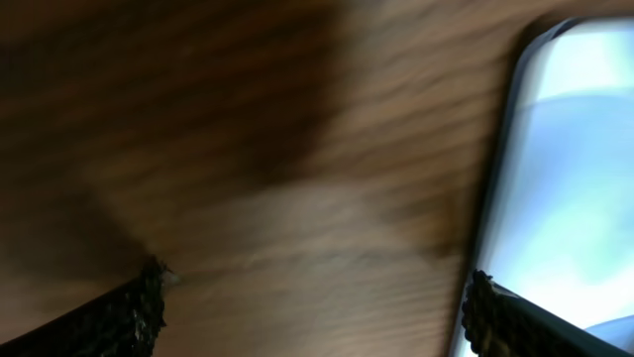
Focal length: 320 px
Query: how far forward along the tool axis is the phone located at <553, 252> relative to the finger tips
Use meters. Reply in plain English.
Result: The along-axis distance from the fingertips to the phone located at <553, 252> works out to 0.012 meters.
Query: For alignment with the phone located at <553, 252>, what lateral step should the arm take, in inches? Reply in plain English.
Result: The lateral move that lines the hand up with the phone located at <553, 252> is 3.1 inches right.
